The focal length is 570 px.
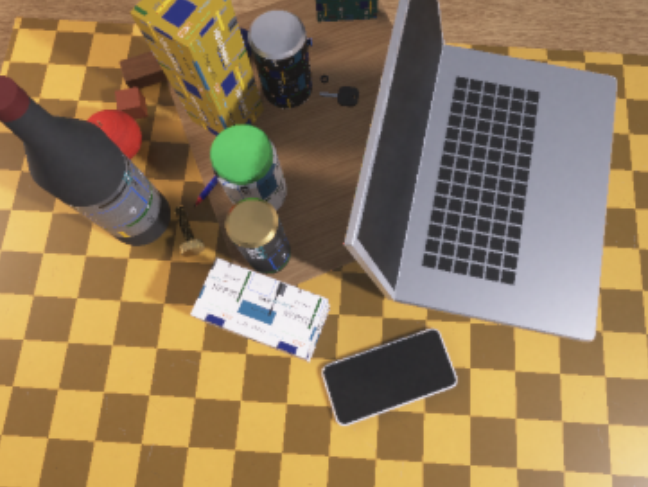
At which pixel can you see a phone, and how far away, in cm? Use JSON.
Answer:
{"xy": [388, 376], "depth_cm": 65.3}

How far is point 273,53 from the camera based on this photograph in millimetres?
637

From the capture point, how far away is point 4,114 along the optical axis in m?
0.437

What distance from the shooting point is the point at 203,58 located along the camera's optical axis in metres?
0.561

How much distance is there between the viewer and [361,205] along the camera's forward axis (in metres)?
0.480

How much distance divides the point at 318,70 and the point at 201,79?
22.5 cm

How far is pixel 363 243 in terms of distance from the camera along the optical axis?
0.501 metres

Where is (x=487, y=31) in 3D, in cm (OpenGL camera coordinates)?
(46.5, 60.2, -157.8)

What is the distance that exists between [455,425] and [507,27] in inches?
51.02

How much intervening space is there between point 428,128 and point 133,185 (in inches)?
14.30

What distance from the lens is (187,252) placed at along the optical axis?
690mm

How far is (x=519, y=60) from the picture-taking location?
2.446ft

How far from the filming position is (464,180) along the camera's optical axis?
70.4cm

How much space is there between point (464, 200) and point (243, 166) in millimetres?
277

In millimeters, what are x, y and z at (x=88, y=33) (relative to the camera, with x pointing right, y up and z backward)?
(-322, 290, -799)

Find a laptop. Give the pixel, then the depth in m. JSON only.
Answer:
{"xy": [483, 177], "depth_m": 0.705}
